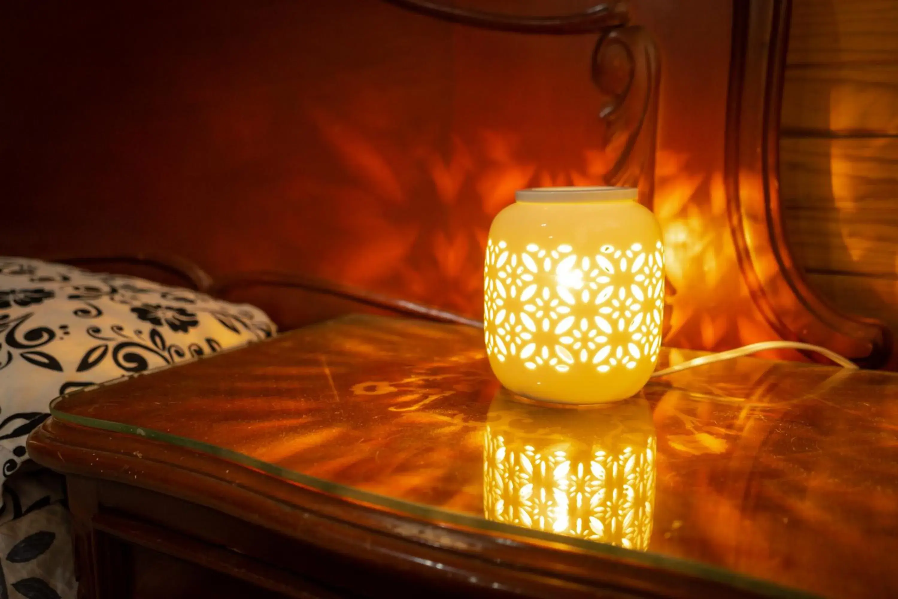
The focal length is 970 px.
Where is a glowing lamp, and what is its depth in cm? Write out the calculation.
Location: (575, 295)
Edges: (569, 402), (578, 189)
Apparent span = √((578 - 569)² + (402 - 189)²) = 213 px
Physical span ≈ 15.5 cm
Distance from the camera = focal length · physical span / apparent span = 970 · 15.5 / 213 = 70.6 cm
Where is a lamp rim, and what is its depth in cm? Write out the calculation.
Location: (575, 194)
Edges: (515, 196), (638, 193)
Apparent span = √((638 - 515)² + (196 - 193)²) = 123 px
Physical span ≈ 9.0 cm
Distance from the camera = focal length · physical span / apparent span = 970 · 9.0 / 123 = 71.0 cm
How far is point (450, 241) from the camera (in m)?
1.038
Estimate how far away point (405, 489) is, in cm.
59.5
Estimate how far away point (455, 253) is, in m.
1.038
